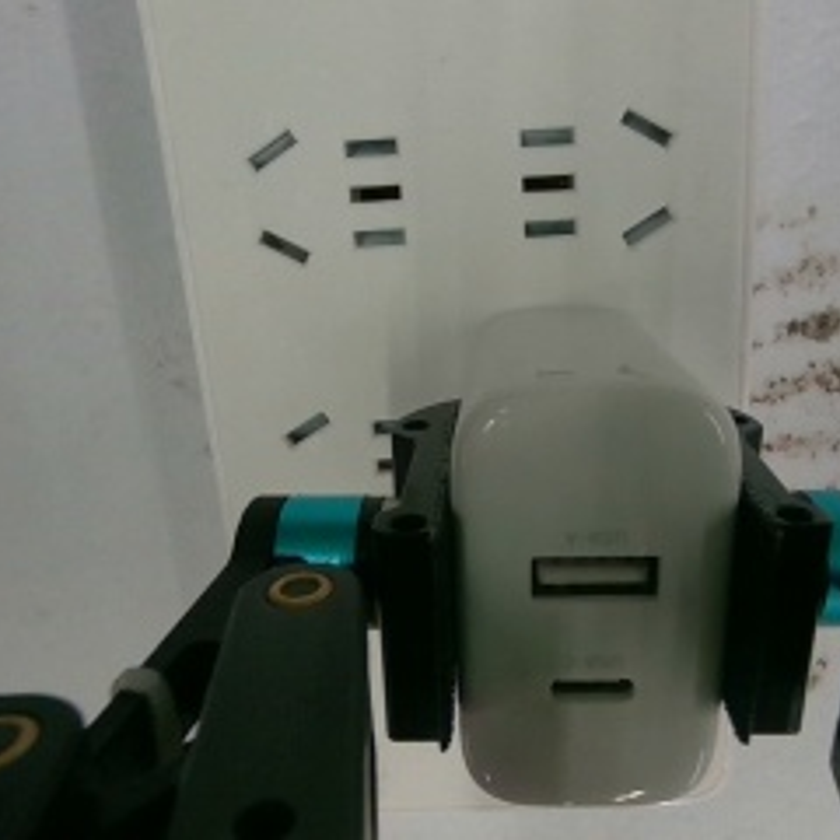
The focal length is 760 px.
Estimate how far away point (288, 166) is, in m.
0.110
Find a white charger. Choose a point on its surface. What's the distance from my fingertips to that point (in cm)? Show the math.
Where the fingertips would meet: pixel (548, 477), depth ≈ 11.2 cm
White charger: pixel (596, 481), depth ≈ 8.0 cm
Forward = object depth − fingertip depth = 8.0 − 11.2 = -3.2 cm
Right of the fingertips ≈ 0.2 cm
Down from the fingertips ≈ -0.2 cm
Total distance = √(forward² + right² + down²) = √((-3.2)² + 0.2² + (-0.2)²) = 3.2 cm
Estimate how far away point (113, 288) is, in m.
0.144
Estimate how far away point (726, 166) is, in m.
0.109
